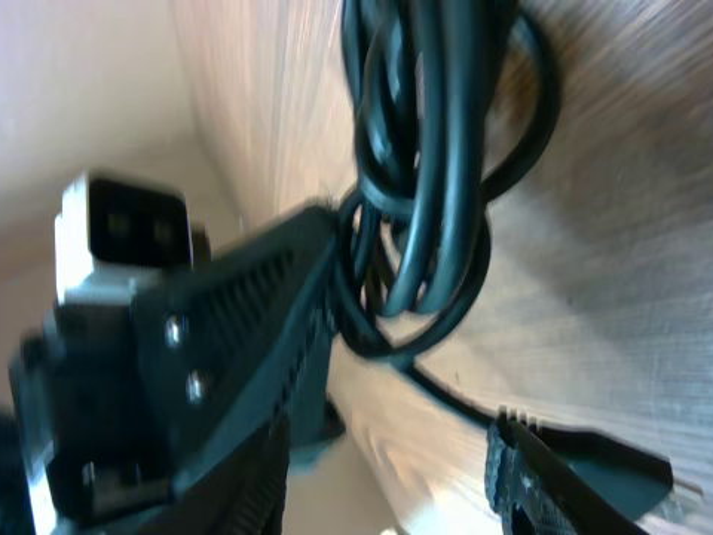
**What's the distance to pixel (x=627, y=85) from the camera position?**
Somewhere near 4.9 inches.

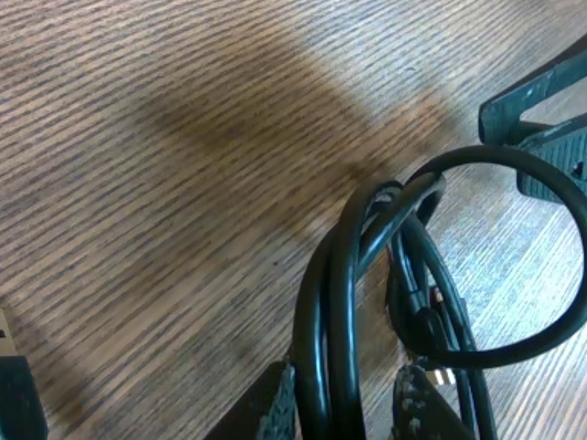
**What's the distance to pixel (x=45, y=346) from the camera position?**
Somewhere near 4.8 inches.

